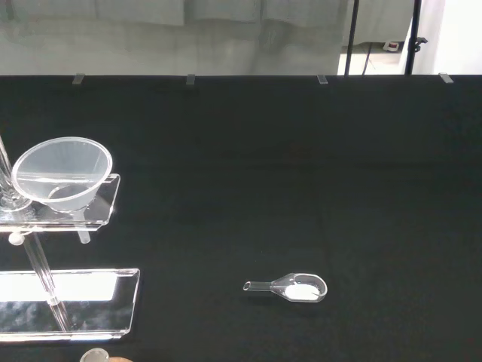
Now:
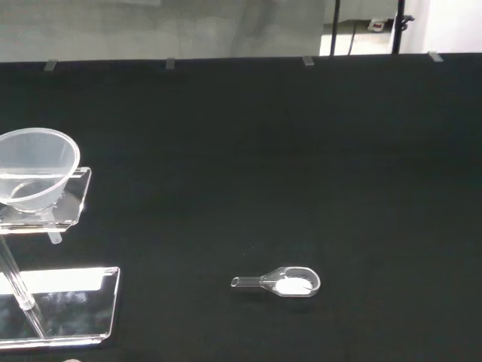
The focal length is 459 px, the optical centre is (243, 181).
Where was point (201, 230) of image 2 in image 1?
[216, 237]
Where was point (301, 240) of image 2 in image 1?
[310, 250]
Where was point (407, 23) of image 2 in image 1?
[420, 44]
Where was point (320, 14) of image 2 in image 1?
[337, 36]
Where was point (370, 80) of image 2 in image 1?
[381, 100]
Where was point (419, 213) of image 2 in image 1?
[425, 228]
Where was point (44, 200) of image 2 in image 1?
[78, 202]
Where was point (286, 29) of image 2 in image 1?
[302, 50]
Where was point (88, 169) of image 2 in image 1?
[117, 175]
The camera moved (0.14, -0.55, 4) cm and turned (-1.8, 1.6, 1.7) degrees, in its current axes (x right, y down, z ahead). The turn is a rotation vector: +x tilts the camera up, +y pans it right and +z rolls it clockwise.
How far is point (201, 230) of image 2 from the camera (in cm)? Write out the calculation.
In image 1: (216, 237)
Lens distortion: small
With the camera's turn undone = (216, 237) rotated by (1.8, -1.6, -1.7) degrees = (205, 223)
Shift in y = 223 − 230 = -7 px, too small to triangulate
Depth by eye ≈ 63.2 cm
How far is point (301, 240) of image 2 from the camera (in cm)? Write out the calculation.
In image 1: (310, 250)
Lens distortion: small
With the camera's turn undone = (310, 250) rotated by (1.8, -1.6, -1.7) degrees = (298, 233)
Shift in y = 233 − 240 = -7 px, too small to triangulate
Depth by eye ≈ 62.0 cm
